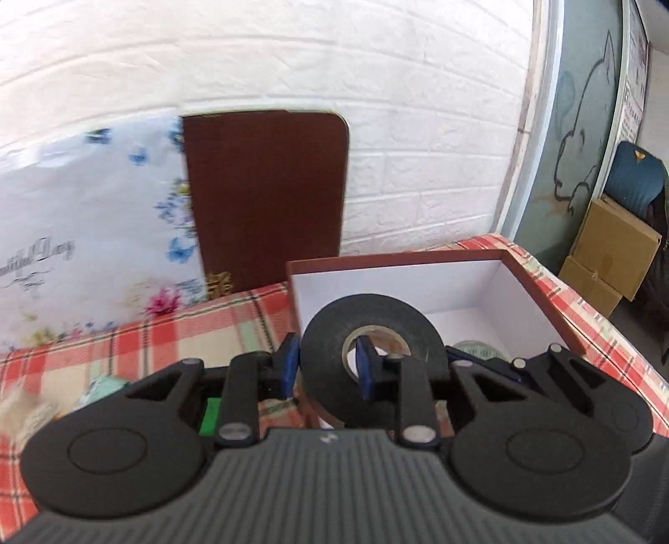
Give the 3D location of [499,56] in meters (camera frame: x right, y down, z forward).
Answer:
(0.335, -0.412, 0.423)

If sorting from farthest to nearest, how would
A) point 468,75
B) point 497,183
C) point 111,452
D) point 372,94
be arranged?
1. point 497,183
2. point 468,75
3. point 372,94
4. point 111,452

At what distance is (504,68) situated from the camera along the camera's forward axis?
44.6cm

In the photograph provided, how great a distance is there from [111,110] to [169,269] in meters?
0.202

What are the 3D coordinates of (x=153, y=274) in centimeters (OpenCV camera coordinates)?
(-20.9, 0.4, 34.0)

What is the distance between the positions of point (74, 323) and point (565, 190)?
51.62 inches

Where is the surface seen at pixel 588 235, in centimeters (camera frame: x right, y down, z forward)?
(105.6, -14.3, 91.6)

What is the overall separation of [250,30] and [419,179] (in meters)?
0.358

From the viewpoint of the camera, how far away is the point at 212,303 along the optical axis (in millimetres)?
391

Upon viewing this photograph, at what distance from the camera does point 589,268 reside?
0.931 metres

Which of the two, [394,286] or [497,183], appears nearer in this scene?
[394,286]

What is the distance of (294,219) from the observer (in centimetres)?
40.3

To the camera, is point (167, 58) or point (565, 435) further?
point (167, 58)

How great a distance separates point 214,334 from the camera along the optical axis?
346 mm

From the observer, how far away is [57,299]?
0.280 metres

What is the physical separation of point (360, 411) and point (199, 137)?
301mm

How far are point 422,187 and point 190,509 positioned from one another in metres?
0.549

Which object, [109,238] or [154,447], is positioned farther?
[109,238]

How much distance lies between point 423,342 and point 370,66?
37.2cm

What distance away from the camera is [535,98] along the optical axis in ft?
1.658

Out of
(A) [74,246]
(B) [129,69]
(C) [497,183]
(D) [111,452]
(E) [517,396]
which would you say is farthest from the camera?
(C) [497,183]

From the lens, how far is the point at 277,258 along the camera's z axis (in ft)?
1.382

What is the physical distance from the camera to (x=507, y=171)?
0.617 metres
